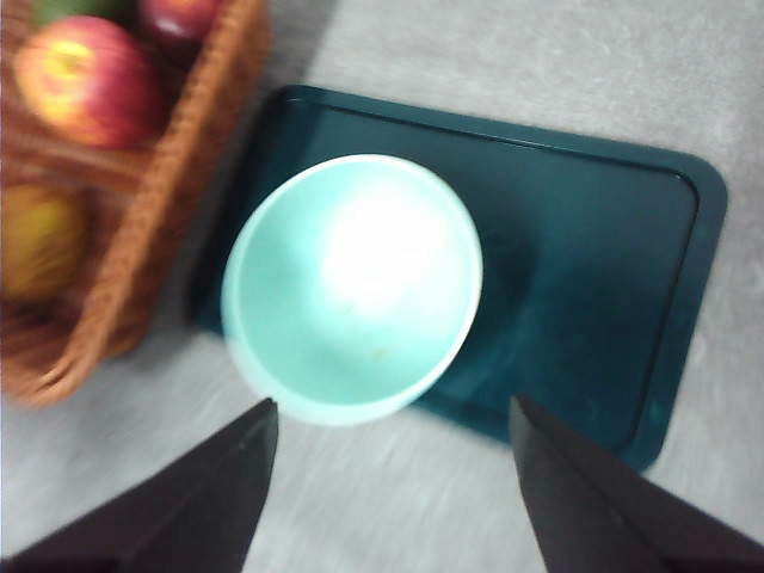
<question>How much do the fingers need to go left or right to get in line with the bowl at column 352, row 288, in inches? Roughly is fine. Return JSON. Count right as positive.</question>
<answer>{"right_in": -1}</answer>
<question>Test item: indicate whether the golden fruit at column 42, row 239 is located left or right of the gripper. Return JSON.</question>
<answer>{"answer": "left"}</answer>
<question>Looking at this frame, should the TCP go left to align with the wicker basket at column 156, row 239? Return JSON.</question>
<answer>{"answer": true}</answer>
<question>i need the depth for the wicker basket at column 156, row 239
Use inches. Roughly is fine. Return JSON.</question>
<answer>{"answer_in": 12}</answer>
